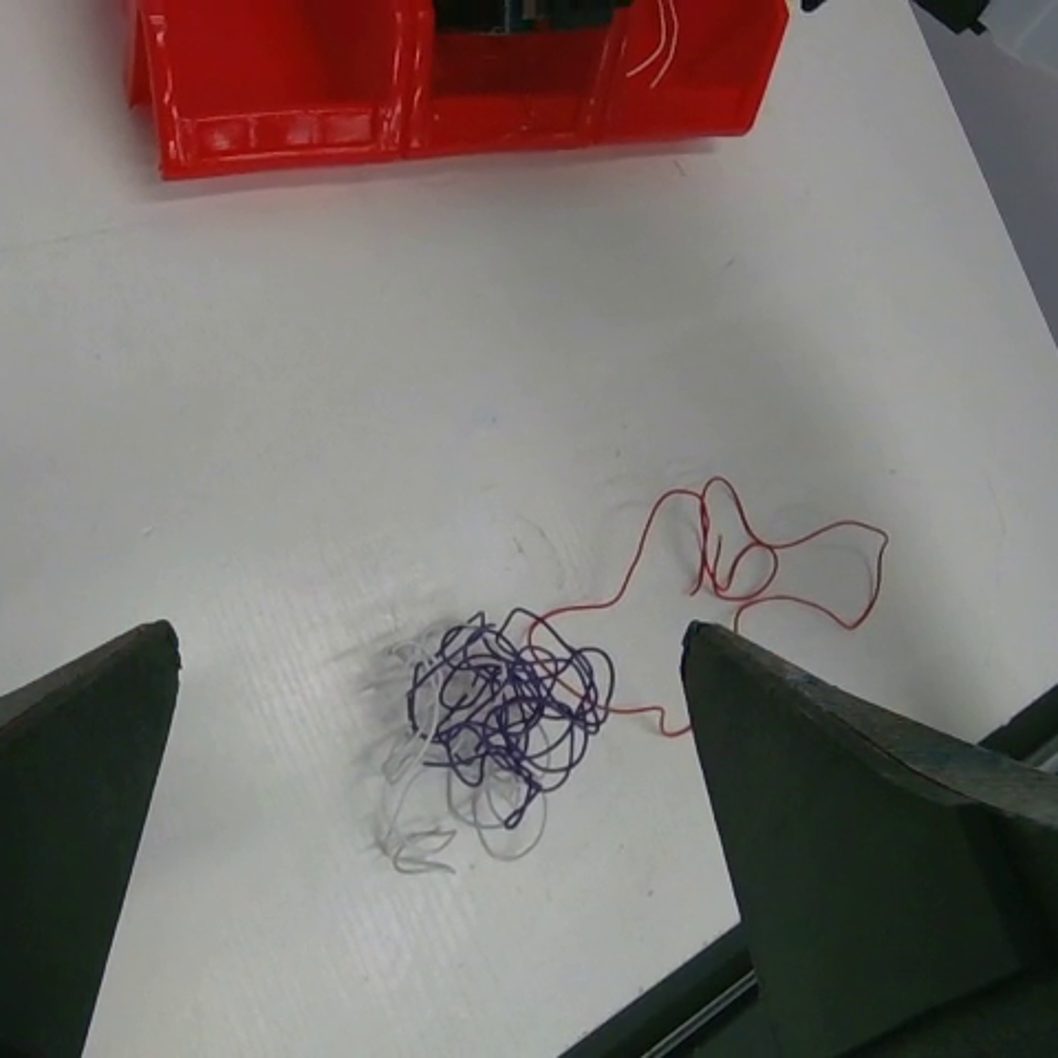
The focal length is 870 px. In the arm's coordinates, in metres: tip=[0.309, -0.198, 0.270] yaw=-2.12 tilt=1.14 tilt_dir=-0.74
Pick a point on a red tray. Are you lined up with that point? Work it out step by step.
Red tray: at (252, 87)
Spot straight below the gripper: (211, 696)
Error right in the picture ≈ 0.002 m
Error up in the picture ≈ 0.304 m
Picture right, in the arm's axes = (cos(yaw), sin(yaw)) = (cos(-2.12), sin(-2.12)) = (-0.522, -0.853)
Picture up, in the arm's axes = (-sin(yaw), cos(yaw)) = (0.853, -0.522)
Move = error right * picture right + error up * picture up = 0.002 * (-0.522, -0.853) + 0.304 * (0.853, -0.522) = (0.258, -0.160) m
Goal = tip + move = (0.309, -0.198) + (0.258, -0.160) = (0.567, -0.358) m
Length of the move = sqrt(0.258^2 + (-0.160)^2) = 0.304 m
Lined up (within 0.02 m)? 0.304 >= 0.02, so no
